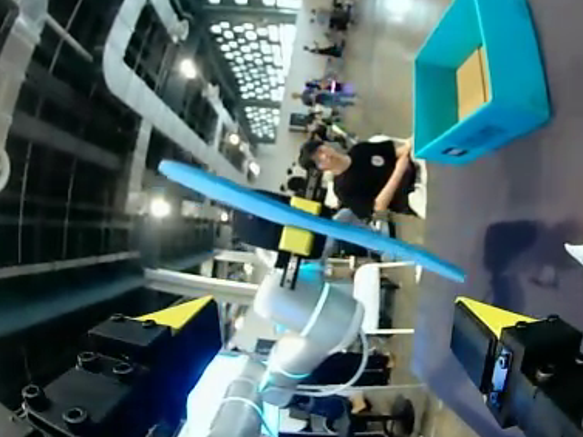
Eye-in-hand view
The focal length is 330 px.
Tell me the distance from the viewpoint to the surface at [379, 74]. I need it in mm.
Roughly 5016 mm.
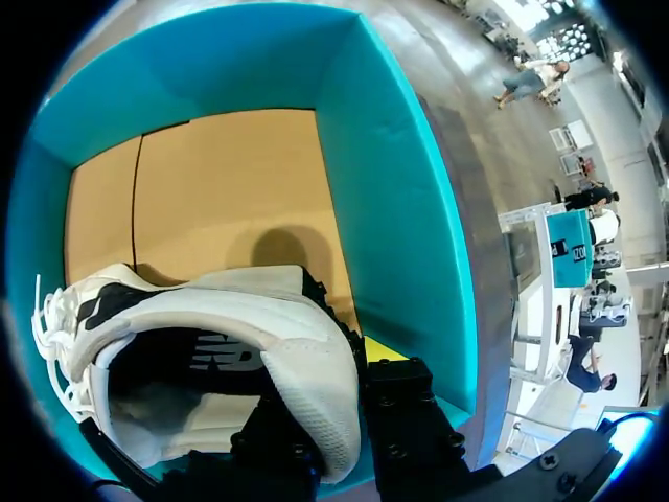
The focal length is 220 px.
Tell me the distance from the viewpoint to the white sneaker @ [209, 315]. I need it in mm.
Roughly 70 mm.
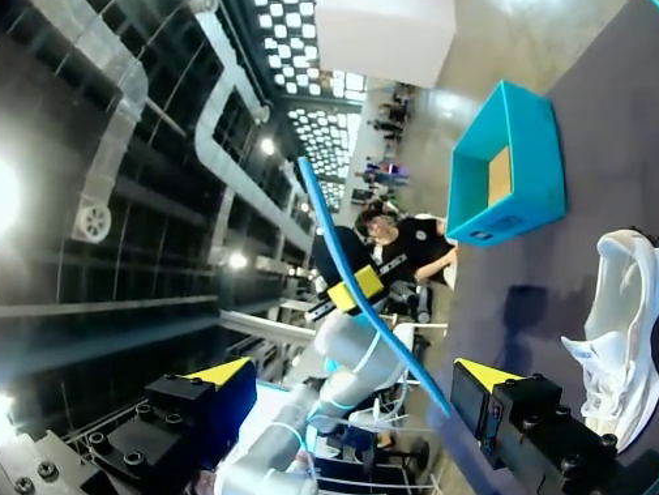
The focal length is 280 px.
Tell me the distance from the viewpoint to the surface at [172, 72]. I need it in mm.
Roughly 3719 mm.
